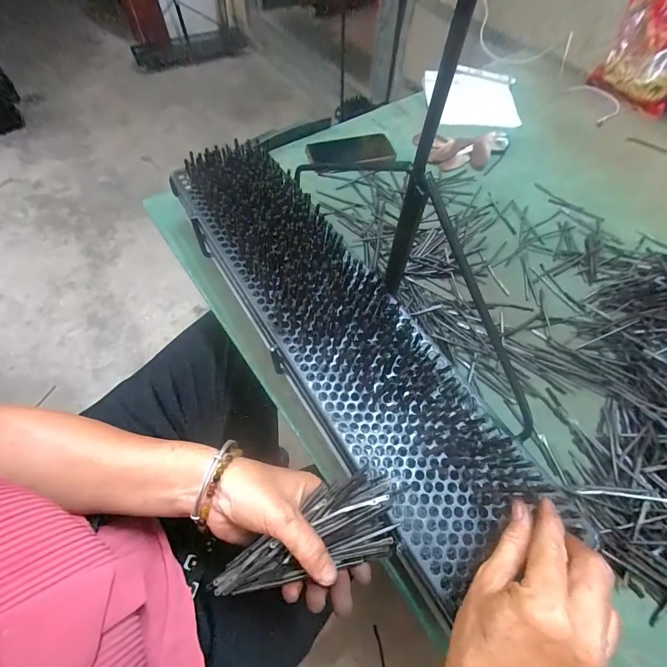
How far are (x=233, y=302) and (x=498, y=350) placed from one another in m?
0.368

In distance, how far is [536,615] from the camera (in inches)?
7.10

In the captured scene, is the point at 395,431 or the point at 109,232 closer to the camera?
the point at 395,431

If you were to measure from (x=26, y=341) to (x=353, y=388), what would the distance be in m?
1.328

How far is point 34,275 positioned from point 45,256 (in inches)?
3.83

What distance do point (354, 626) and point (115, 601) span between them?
2.786 feet

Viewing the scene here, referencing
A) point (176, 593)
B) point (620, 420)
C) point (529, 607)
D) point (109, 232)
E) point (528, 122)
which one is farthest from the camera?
point (109, 232)

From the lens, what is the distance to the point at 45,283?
1.227 meters

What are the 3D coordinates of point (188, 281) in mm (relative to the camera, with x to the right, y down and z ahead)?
(-531, -190, 1217)

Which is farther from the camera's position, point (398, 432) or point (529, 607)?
point (398, 432)

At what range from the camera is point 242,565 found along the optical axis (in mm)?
242

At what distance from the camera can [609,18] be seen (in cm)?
79.4

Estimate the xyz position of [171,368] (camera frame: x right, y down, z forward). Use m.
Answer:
(-0.239, 0.051, 0.488)

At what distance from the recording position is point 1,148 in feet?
5.150

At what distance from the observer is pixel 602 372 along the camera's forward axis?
443 millimetres

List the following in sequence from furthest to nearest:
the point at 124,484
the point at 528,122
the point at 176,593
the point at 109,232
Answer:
1. the point at 109,232
2. the point at 528,122
3. the point at 176,593
4. the point at 124,484

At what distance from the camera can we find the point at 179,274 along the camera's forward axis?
123.0cm

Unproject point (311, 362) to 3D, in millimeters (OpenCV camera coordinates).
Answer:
(-23, 29, 340)

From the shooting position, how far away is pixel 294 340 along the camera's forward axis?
0.350m

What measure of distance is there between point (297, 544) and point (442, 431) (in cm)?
16.0

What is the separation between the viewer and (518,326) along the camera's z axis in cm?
47.3

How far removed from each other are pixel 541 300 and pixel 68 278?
1.502 m

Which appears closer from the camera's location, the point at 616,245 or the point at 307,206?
the point at 307,206
